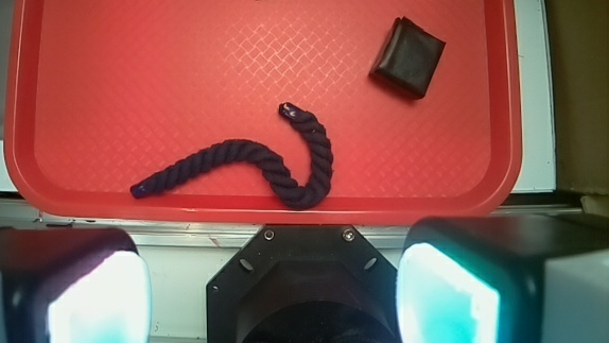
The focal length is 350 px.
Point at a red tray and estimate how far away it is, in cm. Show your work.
Pixel: (146, 61)
Endpoints: (12, 44), (515, 44)
Size in pixels = 515 - 12 = 503 px
True size ≈ 38.9 cm
Distance = focal length * true size / size in pixels = 350 * 38.9 / 503 = 27.1 cm
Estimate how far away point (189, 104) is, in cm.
26.7
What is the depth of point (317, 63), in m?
0.268
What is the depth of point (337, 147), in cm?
26.2
